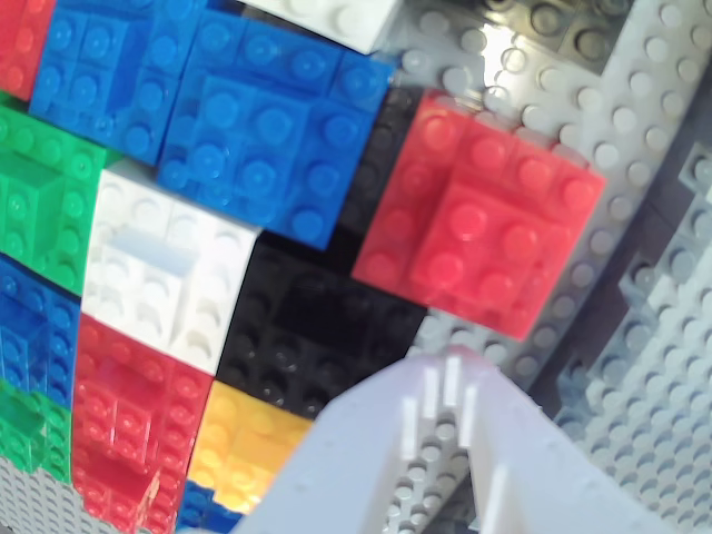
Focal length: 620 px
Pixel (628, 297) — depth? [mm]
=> around 106 mm
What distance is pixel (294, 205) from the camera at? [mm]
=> around 96 mm
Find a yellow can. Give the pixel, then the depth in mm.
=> no yellow can visible
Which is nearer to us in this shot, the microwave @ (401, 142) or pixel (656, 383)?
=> no microwave visible
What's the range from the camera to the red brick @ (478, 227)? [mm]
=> around 84 mm
